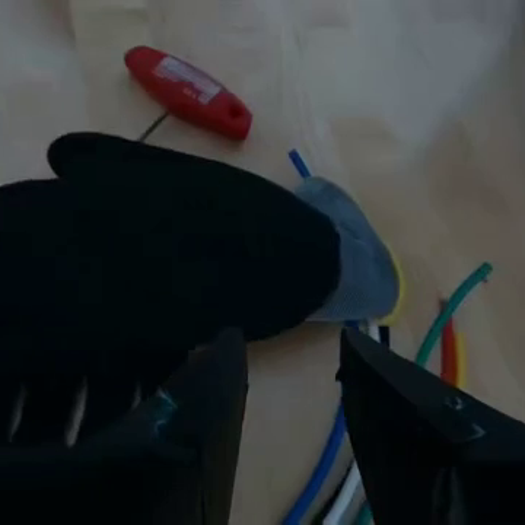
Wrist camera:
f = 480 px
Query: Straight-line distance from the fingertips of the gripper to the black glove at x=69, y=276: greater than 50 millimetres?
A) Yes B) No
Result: A
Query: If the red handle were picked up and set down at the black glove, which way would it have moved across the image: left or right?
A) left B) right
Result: A
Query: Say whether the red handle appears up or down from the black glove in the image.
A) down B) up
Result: B
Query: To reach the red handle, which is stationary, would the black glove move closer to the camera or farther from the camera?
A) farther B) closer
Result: A
